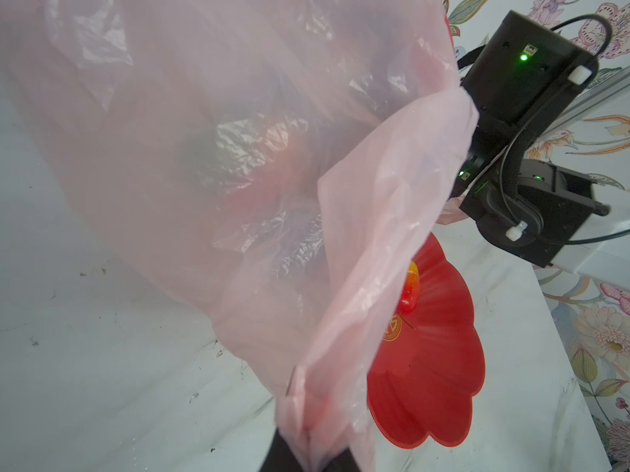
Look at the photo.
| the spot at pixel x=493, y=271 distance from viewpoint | 57 cm. |
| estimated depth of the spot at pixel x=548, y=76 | 18 cm. |
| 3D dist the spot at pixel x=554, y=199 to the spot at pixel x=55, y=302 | 38 cm. |
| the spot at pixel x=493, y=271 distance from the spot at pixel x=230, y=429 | 57 cm. |
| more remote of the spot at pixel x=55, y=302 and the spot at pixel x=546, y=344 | The spot at pixel x=546, y=344. |
